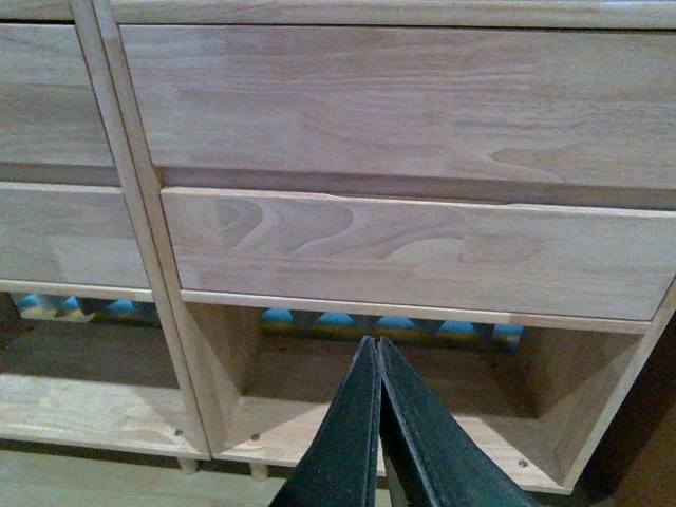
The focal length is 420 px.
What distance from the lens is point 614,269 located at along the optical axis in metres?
0.450

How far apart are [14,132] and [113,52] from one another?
0.504ft

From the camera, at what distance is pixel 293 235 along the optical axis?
1.531 ft

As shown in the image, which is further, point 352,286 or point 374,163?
point 352,286

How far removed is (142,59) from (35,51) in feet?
0.329

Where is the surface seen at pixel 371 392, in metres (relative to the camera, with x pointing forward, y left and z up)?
(0.079, -0.006, -0.025)

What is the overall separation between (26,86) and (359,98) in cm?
31.8

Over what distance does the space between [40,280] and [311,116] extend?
42.6 cm

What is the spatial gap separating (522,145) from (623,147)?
89mm

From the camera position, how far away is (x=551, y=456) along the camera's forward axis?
2.370 feet

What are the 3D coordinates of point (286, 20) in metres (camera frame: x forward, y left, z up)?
(0.343, 0.042, 0.195)

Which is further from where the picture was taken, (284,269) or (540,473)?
(540,473)

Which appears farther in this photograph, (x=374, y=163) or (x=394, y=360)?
(x=374, y=163)

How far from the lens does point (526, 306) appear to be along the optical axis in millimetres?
488

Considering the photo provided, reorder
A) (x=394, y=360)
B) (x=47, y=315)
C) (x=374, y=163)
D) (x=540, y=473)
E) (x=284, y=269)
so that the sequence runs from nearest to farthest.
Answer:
1. (x=394, y=360)
2. (x=374, y=163)
3. (x=284, y=269)
4. (x=540, y=473)
5. (x=47, y=315)

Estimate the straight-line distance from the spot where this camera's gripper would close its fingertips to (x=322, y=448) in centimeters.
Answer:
3.7

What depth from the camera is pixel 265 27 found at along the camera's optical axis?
1.134ft

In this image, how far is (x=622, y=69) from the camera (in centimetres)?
34.0

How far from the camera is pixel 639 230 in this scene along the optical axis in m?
0.422

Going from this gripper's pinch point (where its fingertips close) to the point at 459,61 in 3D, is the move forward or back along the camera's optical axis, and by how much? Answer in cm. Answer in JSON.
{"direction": "forward", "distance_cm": 24.8}

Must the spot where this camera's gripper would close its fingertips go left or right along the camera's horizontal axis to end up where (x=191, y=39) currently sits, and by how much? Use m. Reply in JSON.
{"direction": "left", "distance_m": 0.133}

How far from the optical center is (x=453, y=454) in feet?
0.211

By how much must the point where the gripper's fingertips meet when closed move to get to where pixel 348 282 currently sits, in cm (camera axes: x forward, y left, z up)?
(39.5, -0.4, -0.6)

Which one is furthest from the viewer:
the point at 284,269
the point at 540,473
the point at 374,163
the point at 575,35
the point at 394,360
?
the point at 540,473

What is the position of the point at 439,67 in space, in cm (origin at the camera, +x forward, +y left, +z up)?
(35.2, -8.6, 16.1)

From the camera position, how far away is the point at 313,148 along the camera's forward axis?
40.4 centimetres
